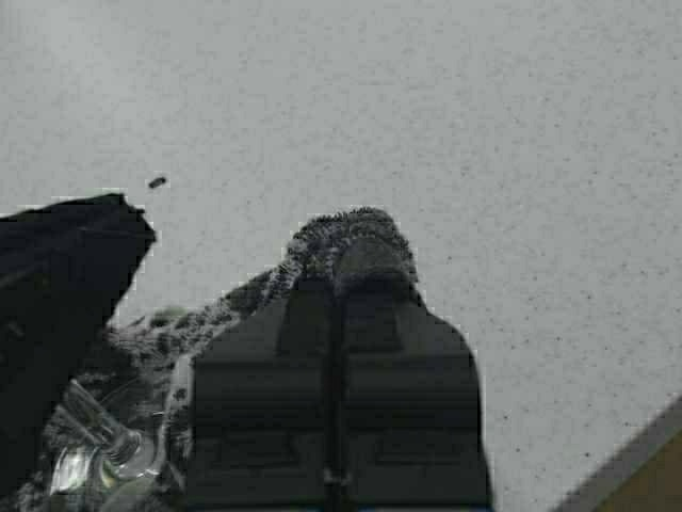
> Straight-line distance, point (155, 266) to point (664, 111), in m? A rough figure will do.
Roughly 0.22 metres.
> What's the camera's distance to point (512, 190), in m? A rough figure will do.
I'd say 0.26 metres.
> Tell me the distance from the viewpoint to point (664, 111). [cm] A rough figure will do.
The camera is 27 centimetres from point (664, 111).
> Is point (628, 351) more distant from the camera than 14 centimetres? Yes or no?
yes
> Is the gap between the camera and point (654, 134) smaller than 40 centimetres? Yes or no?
yes
